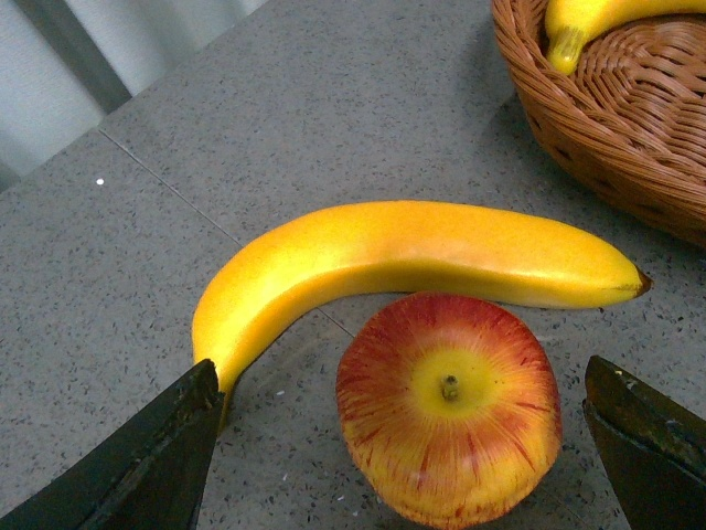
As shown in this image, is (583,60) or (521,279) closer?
(521,279)

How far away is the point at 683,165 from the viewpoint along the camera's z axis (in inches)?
5.76

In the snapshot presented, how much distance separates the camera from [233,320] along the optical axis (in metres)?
0.181

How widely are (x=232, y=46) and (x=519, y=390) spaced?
32.2 cm

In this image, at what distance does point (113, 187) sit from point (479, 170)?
8.70 inches

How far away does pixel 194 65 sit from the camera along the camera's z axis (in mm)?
326

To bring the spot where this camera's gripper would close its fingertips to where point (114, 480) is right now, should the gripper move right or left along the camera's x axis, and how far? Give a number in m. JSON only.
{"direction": "left", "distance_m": 0.043}

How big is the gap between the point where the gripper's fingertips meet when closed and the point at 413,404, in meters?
0.025

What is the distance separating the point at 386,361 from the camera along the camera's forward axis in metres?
0.126

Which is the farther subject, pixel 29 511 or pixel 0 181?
pixel 0 181

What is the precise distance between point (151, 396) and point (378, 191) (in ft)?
0.498

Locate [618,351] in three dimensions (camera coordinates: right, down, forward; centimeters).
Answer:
(11.0, 3.3, 18.2)

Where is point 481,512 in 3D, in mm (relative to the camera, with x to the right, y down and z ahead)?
(34, 63, 115)

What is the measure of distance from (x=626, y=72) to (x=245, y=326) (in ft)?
0.793

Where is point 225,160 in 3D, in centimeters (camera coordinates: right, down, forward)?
(-7.8, -6.8, 27.0)

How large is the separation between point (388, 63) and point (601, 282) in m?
0.202

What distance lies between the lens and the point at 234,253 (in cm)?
23.4

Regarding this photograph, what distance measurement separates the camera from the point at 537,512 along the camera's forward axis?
158 mm

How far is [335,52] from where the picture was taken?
0.307m

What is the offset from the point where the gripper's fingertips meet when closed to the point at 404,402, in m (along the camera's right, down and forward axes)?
(0.005, 0.015, 0.019)

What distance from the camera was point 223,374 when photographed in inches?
7.14

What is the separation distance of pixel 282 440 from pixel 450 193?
14.6cm

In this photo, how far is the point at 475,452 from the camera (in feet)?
0.363

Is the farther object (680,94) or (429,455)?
(680,94)

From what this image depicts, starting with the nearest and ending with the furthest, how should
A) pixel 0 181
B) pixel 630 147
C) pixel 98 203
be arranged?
1. pixel 630 147
2. pixel 98 203
3. pixel 0 181

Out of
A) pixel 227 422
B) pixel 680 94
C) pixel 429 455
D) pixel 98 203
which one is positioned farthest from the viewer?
pixel 98 203

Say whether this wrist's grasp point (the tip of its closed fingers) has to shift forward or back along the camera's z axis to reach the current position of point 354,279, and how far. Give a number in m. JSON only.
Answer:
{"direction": "forward", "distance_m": 0.085}
